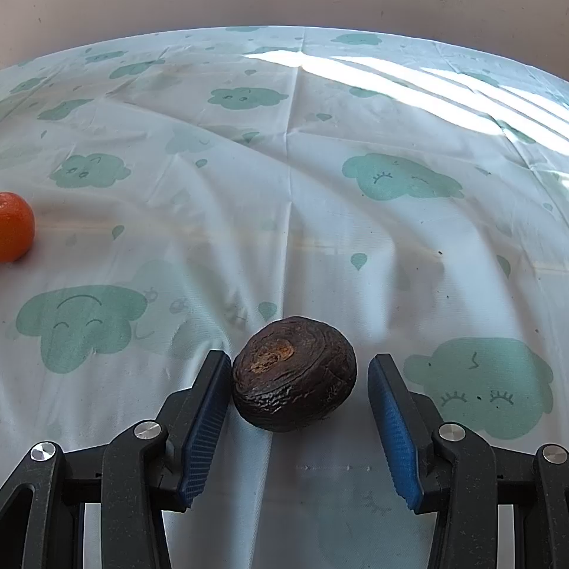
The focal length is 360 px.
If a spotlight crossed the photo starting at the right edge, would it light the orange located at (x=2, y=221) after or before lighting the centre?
after
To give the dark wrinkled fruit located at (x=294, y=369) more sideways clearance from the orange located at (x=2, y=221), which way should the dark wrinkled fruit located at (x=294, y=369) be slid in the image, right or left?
right
